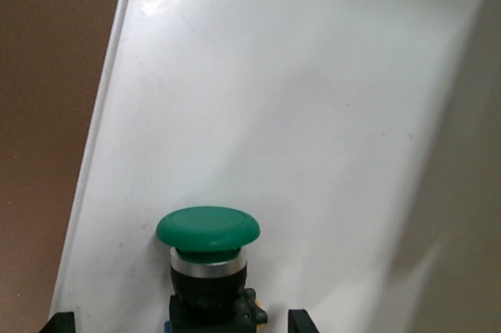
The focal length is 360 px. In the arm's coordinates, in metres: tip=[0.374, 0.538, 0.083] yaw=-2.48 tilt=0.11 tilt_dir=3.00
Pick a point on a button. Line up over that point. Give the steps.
Button: pixel (208, 287)
Spot straight below the gripper: (181, 316)
Error right in the picture ≈ 0.010 m
Error up in the picture ≈ 0.032 m
Picture right, in the arm's axes = (cos(yaw), sin(yaw)) = (cos(-2.48), sin(-2.48)) = (-0.789, -0.614)
Picture up, in the arm's axes = (-sin(yaw), cos(yaw)) = (0.614, -0.789)
Move = error right × picture right + error up × picture up = 0.010 × (-0.789, -0.614) + 0.032 × (0.614, -0.789) = (0.012, -0.031) m
New position = tip + move = (0.374, 0.538) + (0.012, -0.031) = (0.386, 0.507) m
Length of the move = √(0.012² + (-0.031)²) = 0.033 m
Lined up already (within 0.02 m)? 0.033 ≥ 0.02, so no
